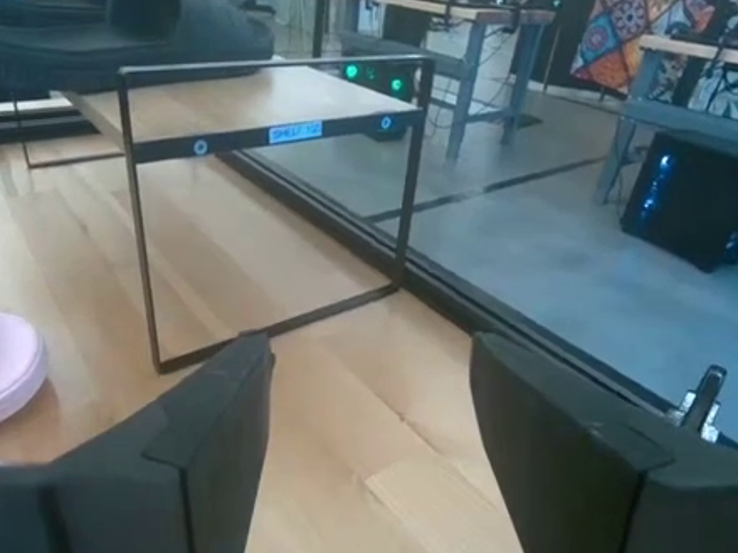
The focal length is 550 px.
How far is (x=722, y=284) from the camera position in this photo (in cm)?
241.2

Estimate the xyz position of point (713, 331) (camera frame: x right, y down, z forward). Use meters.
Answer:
(1.255, 0.203, 2.096)

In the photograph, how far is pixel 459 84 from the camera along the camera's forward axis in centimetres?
328.2

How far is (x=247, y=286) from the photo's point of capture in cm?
42.2

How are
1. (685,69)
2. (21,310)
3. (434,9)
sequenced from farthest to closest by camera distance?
(434,9) > (685,69) > (21,310)

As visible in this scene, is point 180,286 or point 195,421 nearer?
point 195,421

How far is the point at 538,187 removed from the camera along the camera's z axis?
3156mm

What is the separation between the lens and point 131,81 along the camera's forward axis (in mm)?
250

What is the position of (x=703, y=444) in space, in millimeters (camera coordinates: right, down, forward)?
(39, 20, 67)

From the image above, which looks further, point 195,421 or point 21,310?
point 21,310

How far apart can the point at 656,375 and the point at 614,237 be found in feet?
3.403

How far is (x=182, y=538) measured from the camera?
0.202 ft

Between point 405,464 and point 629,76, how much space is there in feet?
18.434

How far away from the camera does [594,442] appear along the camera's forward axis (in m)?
0.068

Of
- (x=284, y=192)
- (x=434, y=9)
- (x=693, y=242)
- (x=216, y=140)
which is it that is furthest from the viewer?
(x=434, y=9)

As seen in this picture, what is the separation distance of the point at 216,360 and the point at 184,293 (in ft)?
1.089

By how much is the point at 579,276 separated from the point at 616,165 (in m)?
0.967

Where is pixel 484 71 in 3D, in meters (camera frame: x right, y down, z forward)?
(0.767, -1.375, 3.717)

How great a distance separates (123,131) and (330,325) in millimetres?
198

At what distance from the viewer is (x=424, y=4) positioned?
322.6cm

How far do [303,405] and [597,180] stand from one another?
335.9cm

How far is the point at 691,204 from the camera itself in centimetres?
251.8

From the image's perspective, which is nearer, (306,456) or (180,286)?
(306,456)
